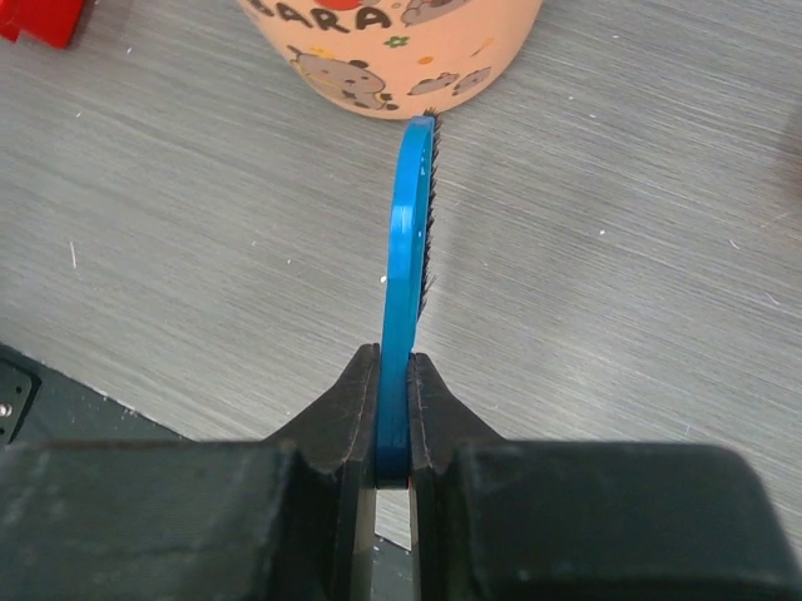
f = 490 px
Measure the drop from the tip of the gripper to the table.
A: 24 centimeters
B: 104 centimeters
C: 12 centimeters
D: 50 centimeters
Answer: A
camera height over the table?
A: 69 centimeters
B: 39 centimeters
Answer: B
